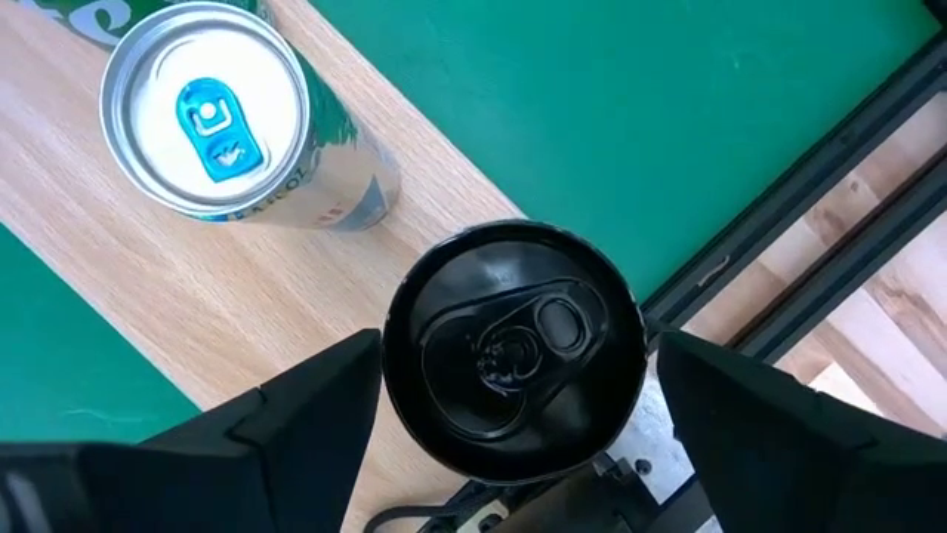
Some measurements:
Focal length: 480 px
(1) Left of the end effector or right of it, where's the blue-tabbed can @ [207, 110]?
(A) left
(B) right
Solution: A
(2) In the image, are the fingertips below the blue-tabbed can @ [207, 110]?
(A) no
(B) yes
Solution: B
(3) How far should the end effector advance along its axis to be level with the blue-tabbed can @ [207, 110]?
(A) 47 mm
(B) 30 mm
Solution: B
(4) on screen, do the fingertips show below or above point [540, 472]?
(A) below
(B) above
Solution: B
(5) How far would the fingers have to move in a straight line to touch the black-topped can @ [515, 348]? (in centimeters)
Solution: 0.7 cm
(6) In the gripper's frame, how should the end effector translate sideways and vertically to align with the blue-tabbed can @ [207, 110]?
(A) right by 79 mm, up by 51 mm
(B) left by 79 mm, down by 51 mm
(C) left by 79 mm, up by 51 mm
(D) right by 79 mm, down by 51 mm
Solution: C
